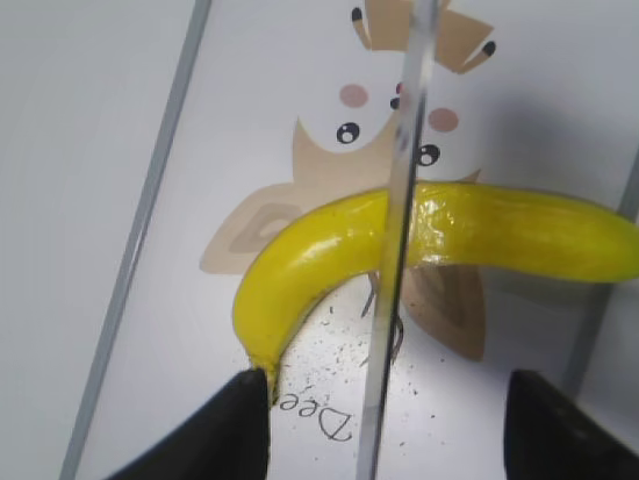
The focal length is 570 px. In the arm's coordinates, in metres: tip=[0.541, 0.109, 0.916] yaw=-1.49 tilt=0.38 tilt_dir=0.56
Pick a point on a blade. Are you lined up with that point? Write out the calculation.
Blade: pixel (422, 40)
Spot straight below the gripper: (438, 327)
Offset right in the picture ~ -0.009 m
Offset up in the picture ~ 0.129 m
Picture right, in the arm's axes = (cos(yaw), sin(yaw)) = (cos(-1.49), sin(-1.49)) = (0.081, -0.997)
Picture up, in the arm's axes = (-sin(yaw), cos(yaw)) = (0.997, 0.081)
Move = offset right * picture right + offset up * picture up = -0.009 * (0.081, -0.997) + 0.129 * (0.997, 0.081) = (0.128, 0.019) m
Target = tip + move = (0.541, 0.109) + (0.128, 0.019) = (0.669, 0.128) m
Length of the move = sqrt(0.128**2 + 0.019**2) = 0.129 m
Lined up (within 0.02 m)? 0.129 >= 0.02, so no
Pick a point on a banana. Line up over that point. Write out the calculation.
Banana: pixel (528, 231)
Spot straight below the gripper: (438, 327)
Offset right in the picture ~ 0.037 m
Offset up in the picture ~ 0.043 m
Picture right, in the arm's axes = (cos(yaw), sin(yaw)) = (cos(-1.49), sin(-1.49)) = (0.081, -0.997)
Picture up, in the arm's axes = (-sin(yaw), cos(yaw)) = (0.997, 0.081)
Move = offset right * picture right + offset up * picture up = 0.037 * (0.081, -0.997) + 0.043 * (0.997, 0.081) = (0.046, -0.033) m
Target = tip + move = (0.541, 0.109) + (0.046, -0.033) = (0.587, 0.076) m
Length of the move = sqrt(0.046**2 + (-0.033)**2) = 0.057 m
Lined up before the move (within 0.02 m)? 0.057 >= 0.02, so no
